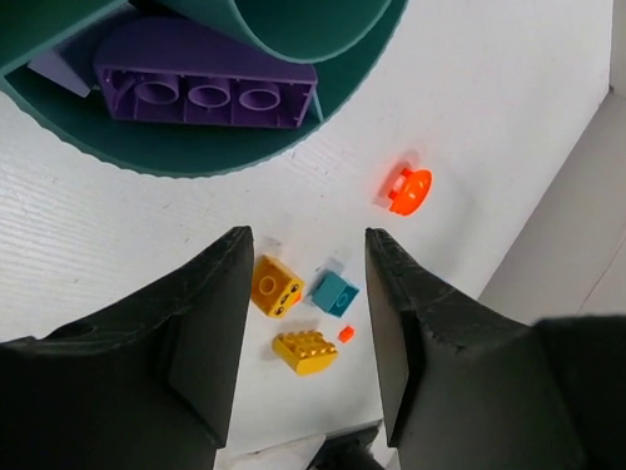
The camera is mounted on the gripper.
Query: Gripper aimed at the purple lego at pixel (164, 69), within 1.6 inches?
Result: No
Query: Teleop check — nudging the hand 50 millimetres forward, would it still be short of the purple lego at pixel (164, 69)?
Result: No
